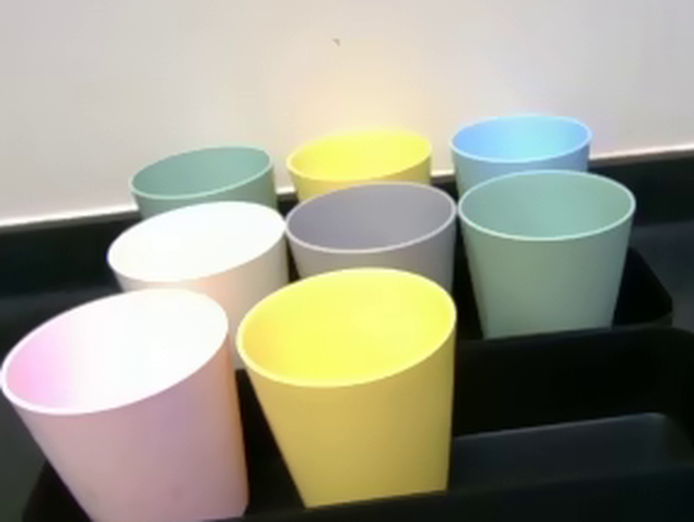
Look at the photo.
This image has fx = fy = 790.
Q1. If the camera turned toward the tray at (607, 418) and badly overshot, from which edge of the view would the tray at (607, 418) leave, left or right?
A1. Left

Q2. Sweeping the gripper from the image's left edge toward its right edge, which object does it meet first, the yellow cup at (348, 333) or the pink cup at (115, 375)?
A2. The pink cup

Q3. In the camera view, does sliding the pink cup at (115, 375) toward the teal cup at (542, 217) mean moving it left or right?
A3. Right

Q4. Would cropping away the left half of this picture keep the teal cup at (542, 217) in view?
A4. Yes

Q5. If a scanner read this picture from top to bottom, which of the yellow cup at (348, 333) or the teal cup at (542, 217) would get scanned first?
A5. The teal cup

